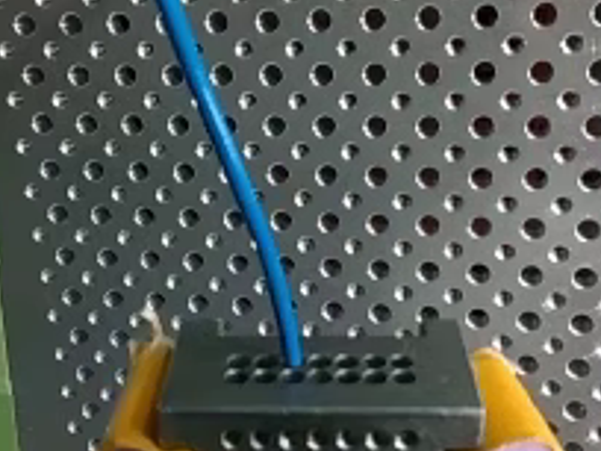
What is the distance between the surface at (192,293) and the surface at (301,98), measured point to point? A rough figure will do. Roughly 4 inches.
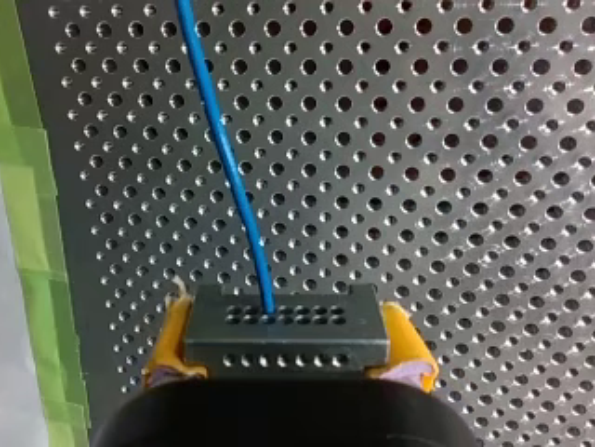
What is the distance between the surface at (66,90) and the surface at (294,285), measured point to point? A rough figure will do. Roughly 8 inches.
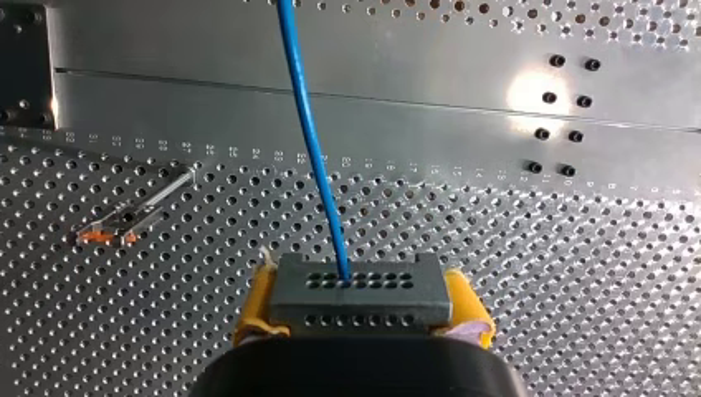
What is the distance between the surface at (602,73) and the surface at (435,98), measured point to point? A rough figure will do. Roughly 6 inches.
